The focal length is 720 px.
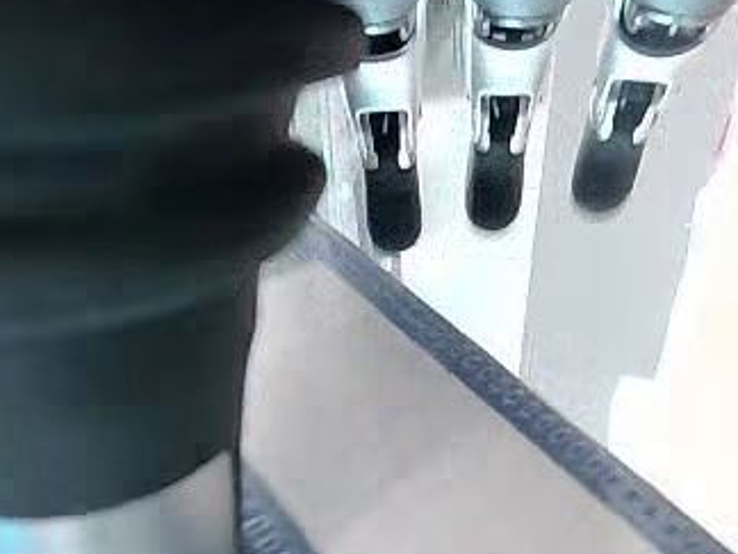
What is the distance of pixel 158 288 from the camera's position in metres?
0.055

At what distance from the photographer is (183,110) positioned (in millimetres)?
53

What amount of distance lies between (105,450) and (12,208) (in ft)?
0.073

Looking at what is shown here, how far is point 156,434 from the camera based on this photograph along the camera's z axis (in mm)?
63

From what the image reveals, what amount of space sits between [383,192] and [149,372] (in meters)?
0.133

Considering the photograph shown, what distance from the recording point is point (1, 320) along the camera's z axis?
52 mm

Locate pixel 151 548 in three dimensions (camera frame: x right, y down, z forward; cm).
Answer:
(-2.2, 2.7, 6.8)

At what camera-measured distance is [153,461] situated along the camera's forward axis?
0.211 ft

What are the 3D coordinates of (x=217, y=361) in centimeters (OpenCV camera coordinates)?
(-1.4, 0.8, 6.6)

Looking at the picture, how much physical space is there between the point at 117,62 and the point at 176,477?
3.7cm

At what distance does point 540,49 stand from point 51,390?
0.128 metres

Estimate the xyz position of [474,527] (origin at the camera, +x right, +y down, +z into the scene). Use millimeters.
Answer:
(14, 33, 92)

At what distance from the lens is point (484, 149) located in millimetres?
180

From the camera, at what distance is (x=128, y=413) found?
0.061 metres

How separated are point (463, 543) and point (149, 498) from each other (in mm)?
44

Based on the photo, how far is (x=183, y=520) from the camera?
2.73 inches

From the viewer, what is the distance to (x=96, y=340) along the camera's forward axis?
57 millimetres
